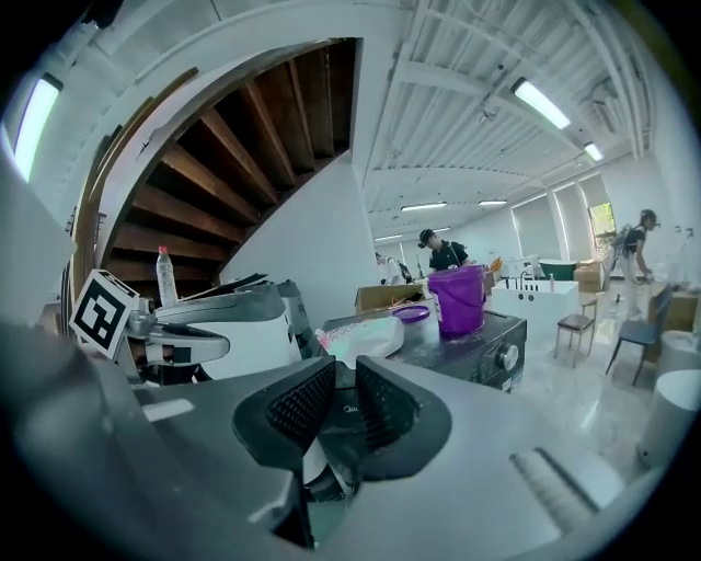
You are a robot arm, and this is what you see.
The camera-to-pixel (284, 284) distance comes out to 4.1 feet.
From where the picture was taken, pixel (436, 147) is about 6.1 feet away.
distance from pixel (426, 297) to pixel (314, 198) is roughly 4.8 feet
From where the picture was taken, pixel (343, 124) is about 4.3 feet away.
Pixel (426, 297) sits 4.1 feet from the camera.
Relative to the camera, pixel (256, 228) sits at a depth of 5.1 feet.
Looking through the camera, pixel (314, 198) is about 5.4 feet away.
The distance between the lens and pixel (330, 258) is 5.5 feet.
